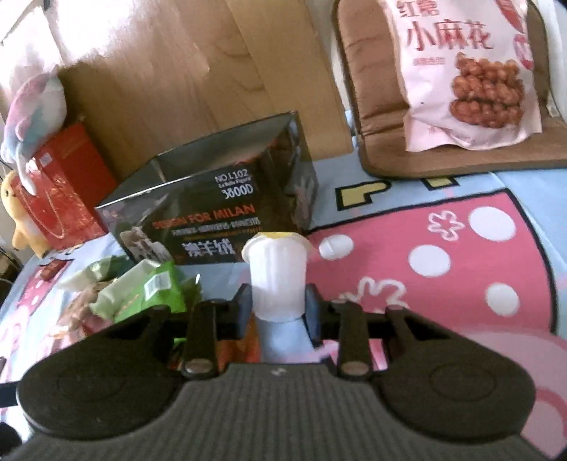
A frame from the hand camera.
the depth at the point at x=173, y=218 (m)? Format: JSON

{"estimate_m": 0.198}

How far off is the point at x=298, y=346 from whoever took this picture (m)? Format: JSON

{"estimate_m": 0.137}

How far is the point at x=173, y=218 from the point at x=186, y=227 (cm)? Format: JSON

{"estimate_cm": 1.3}

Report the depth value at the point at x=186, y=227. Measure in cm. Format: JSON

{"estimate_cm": 20.1}

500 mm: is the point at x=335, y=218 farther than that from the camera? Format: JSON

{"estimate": false}

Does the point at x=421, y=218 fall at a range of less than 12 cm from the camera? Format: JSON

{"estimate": false}

